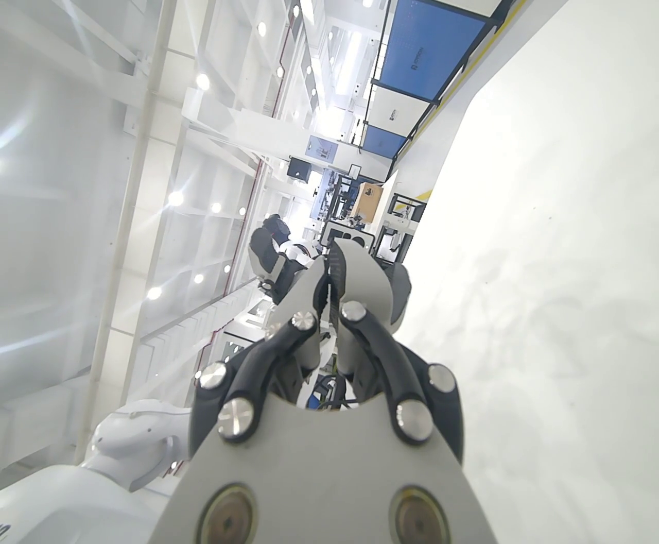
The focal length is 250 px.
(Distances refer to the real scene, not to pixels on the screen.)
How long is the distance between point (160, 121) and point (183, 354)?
408.4 cm

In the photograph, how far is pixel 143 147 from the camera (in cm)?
304.0

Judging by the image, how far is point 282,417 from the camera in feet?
0.20

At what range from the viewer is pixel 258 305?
6.14 m

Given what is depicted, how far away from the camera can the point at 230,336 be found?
18.522 ft

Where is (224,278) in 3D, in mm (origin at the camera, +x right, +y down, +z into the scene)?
(-2690, 476, 5729)

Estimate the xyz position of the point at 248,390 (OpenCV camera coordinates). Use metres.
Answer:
(-0.023, 0.036, 0.064)

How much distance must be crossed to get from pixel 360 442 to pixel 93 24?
438.6cm

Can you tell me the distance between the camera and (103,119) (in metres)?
2.81

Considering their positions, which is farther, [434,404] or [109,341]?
[109,341]

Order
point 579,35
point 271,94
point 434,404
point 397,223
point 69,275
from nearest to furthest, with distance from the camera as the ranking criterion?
point 434,404 → point 579,35 → point 397,223 → point 69,275 → point 271,94

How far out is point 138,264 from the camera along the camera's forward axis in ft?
10.53

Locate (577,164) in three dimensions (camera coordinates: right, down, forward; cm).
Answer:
(22.7, -8.8, 21.7)

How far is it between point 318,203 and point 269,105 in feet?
8.70

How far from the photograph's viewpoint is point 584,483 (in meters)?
0.14

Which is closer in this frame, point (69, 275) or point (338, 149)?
point (69, 275)

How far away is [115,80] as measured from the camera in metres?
2.79

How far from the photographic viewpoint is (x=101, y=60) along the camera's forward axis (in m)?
2.64

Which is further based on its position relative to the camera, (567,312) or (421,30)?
(421,30)

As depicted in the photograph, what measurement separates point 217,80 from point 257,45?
1.26 meters

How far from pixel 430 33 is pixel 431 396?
350.7cm

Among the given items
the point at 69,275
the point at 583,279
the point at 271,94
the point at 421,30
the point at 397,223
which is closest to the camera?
the point at 583,279

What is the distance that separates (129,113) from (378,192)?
361.2 cm
